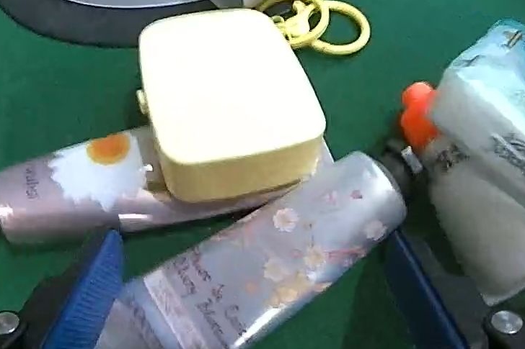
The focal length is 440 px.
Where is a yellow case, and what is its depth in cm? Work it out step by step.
Pixel: (230, 103)
Edge pixels: (150, 118), (310, 84)
Size in pixels = √((310 - 150)² + (118 - 84)²) = 164 px
Real size ≈ 4.5 cm
Depth = focal length · real size / size in pixels = 440 · 4.5 / 164 = 12.1 cm
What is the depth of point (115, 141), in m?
0.126
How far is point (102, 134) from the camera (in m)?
0.148
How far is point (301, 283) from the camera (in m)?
0.107
